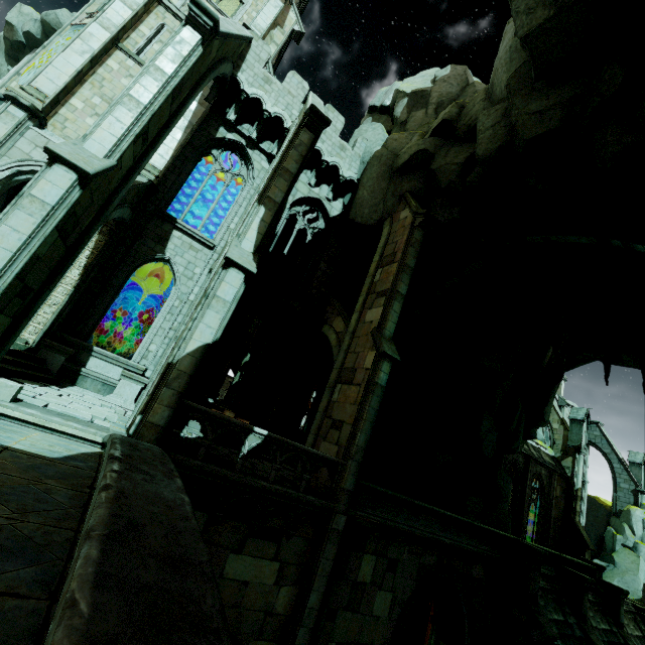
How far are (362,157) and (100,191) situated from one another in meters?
13.9

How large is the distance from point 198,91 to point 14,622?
13882 millimetres

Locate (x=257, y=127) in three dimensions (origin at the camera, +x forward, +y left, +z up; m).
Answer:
(15.91, 3.21, 9.62)

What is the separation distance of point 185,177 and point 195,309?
26.8ft

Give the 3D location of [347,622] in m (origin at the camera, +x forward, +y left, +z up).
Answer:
(9.45, -0.72, -8.79)

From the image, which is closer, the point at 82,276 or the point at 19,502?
the point at 19,502

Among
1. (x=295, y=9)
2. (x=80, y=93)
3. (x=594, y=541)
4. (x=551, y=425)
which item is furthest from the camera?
(x=594, y=541)

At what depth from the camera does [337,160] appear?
17.3m

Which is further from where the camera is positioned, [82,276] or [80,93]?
[80,93]

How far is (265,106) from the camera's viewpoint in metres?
15.5

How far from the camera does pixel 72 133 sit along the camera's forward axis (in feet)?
41.0

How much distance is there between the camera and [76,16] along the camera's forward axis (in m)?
13.8

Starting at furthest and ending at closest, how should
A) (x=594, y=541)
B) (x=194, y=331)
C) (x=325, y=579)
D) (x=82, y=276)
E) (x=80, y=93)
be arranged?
(x=594, y=541), (x=80, y=93), (x=82, y=276), (x=325, y=579), (x=194, y=331)

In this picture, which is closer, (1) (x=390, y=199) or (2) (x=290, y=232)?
(1) (x=390, y=199)

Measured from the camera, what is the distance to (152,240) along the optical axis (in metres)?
13.5

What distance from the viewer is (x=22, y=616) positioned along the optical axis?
163 cm

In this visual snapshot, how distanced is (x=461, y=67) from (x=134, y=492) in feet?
82.2

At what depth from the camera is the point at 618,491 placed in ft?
102

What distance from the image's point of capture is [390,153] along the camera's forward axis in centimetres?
1694

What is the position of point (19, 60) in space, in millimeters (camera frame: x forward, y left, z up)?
(18875, 17725, 15306)

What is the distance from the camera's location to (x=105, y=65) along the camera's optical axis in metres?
13.4

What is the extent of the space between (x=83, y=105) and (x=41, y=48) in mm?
3058

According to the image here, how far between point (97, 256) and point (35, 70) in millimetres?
7750
